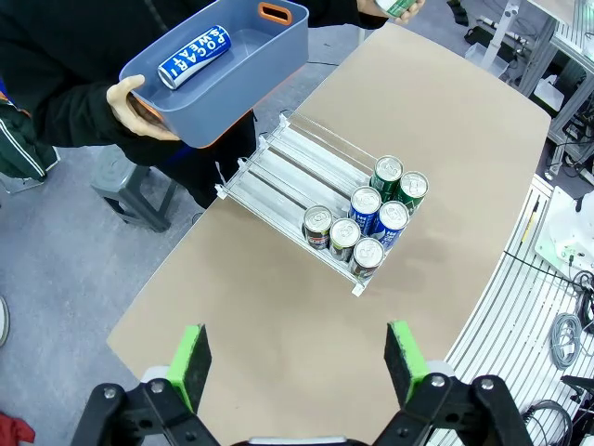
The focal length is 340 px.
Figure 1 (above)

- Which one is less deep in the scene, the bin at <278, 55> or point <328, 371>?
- The bin at <278, 55>.
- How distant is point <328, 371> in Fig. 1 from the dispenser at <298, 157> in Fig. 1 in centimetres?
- 46.3 centimeters.
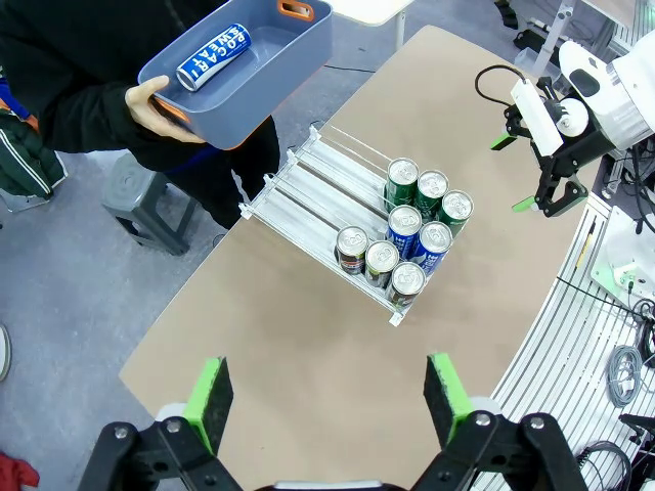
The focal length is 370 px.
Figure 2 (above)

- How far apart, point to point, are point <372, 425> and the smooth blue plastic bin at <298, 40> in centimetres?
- 62.8 centimeters.
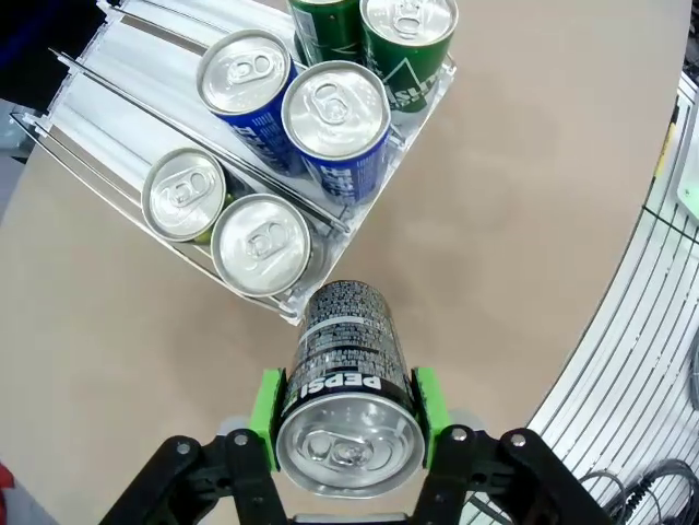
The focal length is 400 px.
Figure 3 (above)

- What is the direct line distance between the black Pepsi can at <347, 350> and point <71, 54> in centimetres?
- 44.5 centimeters.
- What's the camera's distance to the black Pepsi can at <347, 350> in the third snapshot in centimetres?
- 13.4 centimeters.
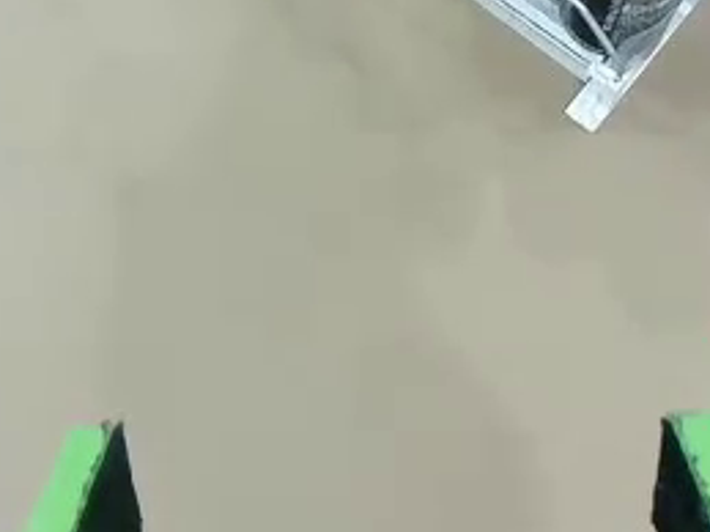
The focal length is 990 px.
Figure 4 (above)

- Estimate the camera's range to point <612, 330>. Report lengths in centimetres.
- 44.1 centimeters.
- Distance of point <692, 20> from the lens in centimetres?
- 46.5 centimeters.
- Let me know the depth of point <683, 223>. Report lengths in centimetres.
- 44.7 centimeters.
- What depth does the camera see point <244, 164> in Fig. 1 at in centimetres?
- 74.7 centimeters.
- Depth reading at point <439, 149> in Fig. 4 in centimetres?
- 46.5 centimeters.
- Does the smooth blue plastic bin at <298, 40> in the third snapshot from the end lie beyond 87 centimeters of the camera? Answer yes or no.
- No.
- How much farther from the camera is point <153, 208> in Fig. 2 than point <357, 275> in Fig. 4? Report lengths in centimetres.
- 94.9 centimeters.
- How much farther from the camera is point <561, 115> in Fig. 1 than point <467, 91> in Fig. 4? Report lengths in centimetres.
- 92.2 centimeters.
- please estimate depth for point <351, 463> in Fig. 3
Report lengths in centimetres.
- 11.7 centimeters.
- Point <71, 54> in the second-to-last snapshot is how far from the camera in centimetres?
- 31.2 centimeters.
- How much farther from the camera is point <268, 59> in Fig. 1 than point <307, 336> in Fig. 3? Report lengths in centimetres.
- 29.1 centimeters.
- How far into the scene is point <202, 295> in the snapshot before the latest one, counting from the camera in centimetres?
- 32.5 centimeters.
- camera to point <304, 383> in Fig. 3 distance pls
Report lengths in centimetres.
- 12.2 centimeters.
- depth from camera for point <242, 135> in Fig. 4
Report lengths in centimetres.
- 47.5 centimeters.
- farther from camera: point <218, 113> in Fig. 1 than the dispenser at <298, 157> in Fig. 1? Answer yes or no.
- No.
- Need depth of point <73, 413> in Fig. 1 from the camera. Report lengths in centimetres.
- 134.3 centimeters.
